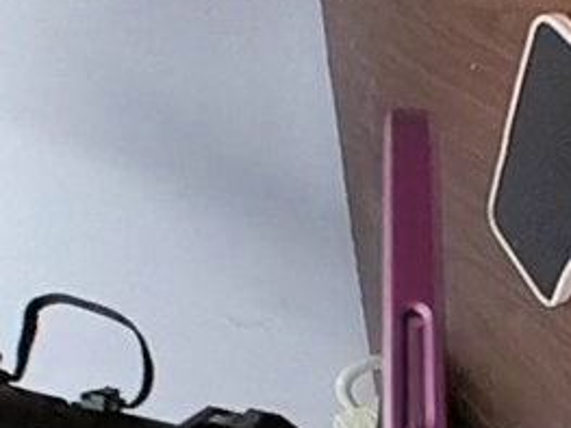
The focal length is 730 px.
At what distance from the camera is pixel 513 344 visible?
18.23 inches

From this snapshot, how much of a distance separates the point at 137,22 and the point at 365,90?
24.2 centimetres

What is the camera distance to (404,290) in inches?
3.68

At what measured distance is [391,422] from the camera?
8.3 cm

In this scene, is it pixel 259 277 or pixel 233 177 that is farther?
pixel 259 277

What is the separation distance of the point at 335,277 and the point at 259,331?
0.376 ft

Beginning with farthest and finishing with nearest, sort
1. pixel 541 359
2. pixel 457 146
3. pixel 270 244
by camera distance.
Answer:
pixel 270 244
pixel 457 146
pixel 541 359

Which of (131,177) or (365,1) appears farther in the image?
(131,177)

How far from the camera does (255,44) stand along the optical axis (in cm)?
74.3

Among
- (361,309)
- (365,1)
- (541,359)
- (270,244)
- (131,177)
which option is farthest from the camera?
(361,309)

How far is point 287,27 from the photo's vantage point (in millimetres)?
745

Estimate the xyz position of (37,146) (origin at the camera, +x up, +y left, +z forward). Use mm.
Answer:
(74, 253, 725)

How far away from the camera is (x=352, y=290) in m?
0.902

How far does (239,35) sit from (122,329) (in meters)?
0.356

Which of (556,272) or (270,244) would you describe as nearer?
(556,272)

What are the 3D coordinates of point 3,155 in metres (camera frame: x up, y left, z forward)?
(0.067, 0.288, 0.717)

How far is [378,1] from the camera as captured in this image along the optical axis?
541 mm

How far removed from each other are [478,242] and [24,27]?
0.476 meters

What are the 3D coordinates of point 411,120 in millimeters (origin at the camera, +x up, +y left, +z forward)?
(15, -19, 111)

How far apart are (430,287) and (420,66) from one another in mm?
430

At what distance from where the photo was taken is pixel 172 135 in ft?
2.501

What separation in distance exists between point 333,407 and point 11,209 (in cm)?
50.4

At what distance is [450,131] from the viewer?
1.571 feet
